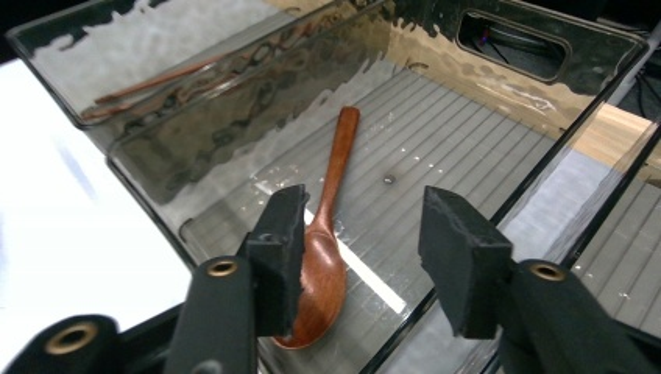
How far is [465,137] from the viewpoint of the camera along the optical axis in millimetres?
254

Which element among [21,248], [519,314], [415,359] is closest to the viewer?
[519,314]

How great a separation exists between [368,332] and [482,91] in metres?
0.21

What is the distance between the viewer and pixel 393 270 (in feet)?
0.64

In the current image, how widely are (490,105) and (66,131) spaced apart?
36.0 centimetres

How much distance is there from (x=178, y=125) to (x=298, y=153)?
0.307 feet

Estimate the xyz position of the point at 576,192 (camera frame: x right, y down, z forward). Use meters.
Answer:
(0.160, 0.004, 0.219)

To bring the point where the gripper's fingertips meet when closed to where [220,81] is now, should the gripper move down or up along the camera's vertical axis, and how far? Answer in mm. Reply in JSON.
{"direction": "up", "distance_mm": 72}

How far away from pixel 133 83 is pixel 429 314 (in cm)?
32.6

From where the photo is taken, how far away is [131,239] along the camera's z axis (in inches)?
8.74

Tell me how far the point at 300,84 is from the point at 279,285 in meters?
0.19

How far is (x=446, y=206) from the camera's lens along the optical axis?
8.8cm

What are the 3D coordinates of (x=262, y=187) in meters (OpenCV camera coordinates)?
(-0.048, 0.001, 0.240)

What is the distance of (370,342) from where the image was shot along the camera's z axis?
0.17 meters

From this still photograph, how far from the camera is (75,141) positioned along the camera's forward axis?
28.5 cm

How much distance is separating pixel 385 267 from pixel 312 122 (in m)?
0.13

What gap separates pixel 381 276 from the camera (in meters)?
0.19

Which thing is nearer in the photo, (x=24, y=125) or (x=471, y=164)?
(x=471, y=164)

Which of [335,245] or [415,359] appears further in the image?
[335,245]

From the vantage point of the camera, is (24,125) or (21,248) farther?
(24,125)

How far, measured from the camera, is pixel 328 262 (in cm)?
18.6

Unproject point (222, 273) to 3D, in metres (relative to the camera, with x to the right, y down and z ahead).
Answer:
(-0.021, 0.017, 0.067)

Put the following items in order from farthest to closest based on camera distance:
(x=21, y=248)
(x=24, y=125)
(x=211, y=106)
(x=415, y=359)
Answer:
(x=24, y=125) → (x=21, y=248) → (x=211, y=106) → (x=415, y=359)

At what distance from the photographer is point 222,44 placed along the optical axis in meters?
0.36

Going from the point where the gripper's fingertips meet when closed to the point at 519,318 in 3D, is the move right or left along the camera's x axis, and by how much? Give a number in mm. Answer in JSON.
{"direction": "right", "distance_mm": 27}

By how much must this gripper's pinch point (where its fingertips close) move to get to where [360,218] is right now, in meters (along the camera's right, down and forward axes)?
(0.011, 0.014, 0.105)

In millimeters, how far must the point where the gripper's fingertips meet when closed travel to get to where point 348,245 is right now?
99
